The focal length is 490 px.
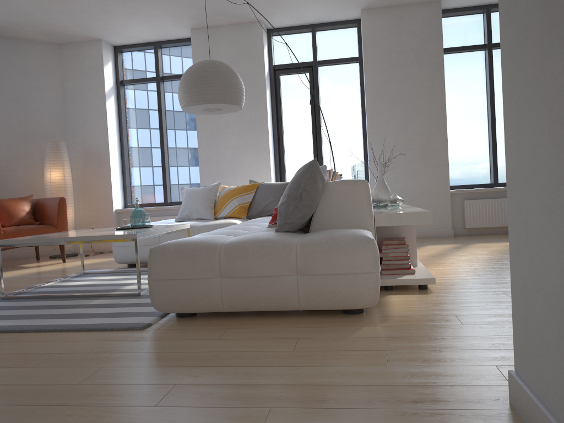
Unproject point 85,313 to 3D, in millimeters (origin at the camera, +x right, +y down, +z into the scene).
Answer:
(-1179, 612, 2924)

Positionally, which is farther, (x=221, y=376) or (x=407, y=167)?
(x=407, y=167)

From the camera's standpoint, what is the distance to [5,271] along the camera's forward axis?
533 cm

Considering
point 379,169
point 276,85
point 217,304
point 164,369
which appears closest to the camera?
point 164,369

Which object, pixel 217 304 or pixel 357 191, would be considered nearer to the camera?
pixel 217 304

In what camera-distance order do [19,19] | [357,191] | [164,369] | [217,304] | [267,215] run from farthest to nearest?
[19,19], [267,215], [357,191], [217,304], [164,369]

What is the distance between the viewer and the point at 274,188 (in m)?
5.46

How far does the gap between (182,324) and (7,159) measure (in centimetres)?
526

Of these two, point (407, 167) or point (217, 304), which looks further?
point (407, 167)

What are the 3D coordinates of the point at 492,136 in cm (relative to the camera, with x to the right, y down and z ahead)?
(278, -99, 645)

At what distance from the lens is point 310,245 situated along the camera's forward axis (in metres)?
2.53

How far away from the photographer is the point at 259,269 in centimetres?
256

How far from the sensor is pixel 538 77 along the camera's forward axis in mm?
1125

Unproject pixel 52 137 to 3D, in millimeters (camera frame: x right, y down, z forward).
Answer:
(-3241, -1047, 6900)

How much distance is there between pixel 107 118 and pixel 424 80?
4.36 m

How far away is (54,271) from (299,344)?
3.85 meters

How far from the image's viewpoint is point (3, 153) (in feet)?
21.5

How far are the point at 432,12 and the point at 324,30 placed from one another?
1.46 metres

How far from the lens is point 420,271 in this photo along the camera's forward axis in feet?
11.0

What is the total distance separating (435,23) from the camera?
6180mm

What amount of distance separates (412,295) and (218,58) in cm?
477

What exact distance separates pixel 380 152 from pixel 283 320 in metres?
4.22

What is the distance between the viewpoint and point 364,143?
6703mm
